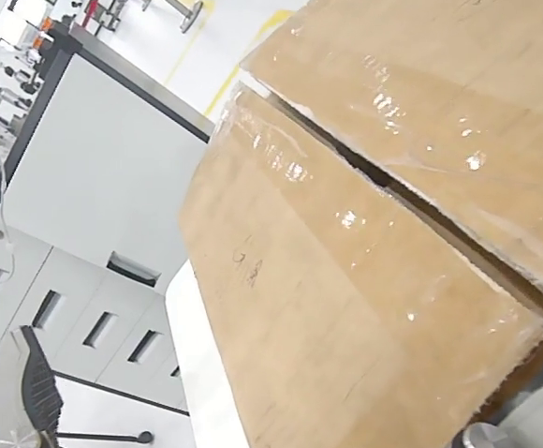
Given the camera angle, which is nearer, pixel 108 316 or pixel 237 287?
pixel 237 287

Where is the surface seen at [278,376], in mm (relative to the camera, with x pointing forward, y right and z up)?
(192, 3, -69)

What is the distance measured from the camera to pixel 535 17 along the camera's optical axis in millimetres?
180

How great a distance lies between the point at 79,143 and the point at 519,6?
838 millimetres

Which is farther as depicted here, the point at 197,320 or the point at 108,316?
the point at 108,316

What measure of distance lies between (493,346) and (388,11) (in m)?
0.193

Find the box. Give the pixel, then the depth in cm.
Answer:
(491,95), 17.3 cm

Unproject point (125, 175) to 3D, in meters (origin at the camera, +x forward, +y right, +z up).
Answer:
(0.947, -0.307, 0.087)

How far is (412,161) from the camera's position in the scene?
17.8 centimetres

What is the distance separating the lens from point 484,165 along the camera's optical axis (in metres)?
0.156

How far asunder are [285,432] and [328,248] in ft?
0.260

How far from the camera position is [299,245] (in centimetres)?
22.0

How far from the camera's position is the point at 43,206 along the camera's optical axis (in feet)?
2.938

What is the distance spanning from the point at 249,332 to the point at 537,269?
0.136 metres

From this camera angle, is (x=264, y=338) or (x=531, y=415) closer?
(x=531, y=415)

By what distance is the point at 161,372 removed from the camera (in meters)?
1.178

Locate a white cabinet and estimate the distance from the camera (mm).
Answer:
(87, 161), 901 mm

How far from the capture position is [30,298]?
96.4cm

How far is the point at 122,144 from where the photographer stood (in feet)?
3.017
